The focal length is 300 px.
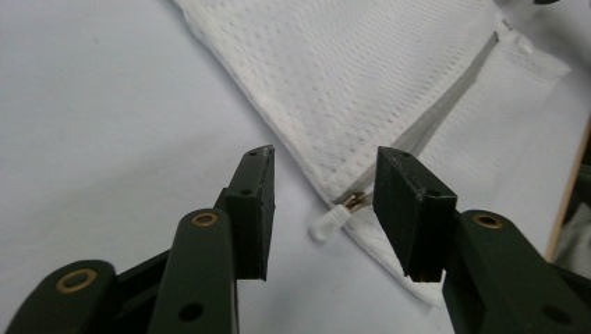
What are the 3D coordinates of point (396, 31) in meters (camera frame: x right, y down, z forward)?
(0.073, -0.098, 0.218)

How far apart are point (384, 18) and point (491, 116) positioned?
117 millimetres

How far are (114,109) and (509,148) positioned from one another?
0.894 ft

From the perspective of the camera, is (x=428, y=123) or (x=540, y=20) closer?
(x=428, y=123)

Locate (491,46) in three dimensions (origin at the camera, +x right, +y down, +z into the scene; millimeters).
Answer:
(178, -110, 273)

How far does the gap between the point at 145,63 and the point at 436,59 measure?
7.99 inches

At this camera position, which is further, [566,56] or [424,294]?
[566,56]

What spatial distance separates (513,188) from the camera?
22.9 centimetres

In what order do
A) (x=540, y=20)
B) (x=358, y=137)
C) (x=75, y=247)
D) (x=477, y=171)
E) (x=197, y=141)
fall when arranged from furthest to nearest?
1. (x=540, y=20)
2. (x=477, y=171)
3. (x=358, y=137)
4. (x=197, y=141)
5. (x=75, y=247)

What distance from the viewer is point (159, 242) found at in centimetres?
11.6

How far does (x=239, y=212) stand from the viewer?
74 mm

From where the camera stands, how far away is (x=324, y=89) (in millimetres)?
171

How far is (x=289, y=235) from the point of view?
139 mm

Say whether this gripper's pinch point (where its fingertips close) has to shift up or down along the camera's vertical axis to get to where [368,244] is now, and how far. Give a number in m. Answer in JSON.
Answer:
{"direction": "down", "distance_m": 0.037}

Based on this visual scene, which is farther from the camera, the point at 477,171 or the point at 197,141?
the point at 477,171

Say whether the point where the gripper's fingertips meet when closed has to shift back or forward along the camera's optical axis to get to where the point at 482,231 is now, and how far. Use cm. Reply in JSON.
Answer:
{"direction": "back", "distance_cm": 4.5}

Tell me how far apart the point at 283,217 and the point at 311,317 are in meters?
0.046

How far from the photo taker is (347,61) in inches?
7.33

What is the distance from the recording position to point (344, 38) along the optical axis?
7.54 inches

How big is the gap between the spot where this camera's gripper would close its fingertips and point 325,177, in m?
0.042

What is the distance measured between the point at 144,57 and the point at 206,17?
4.0 cm

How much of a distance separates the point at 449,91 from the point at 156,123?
0.653 ft

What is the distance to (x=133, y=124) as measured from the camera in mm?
124

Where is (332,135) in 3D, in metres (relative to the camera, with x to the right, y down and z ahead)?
(0.020, -0.017, 0.164)

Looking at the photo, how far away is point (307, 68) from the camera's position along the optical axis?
0.170 metres

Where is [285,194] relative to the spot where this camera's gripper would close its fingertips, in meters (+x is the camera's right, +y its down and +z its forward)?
(-0.015, 0.011, 0.032)

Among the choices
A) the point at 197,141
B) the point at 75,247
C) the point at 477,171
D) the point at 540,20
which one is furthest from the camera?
the point at 540,20
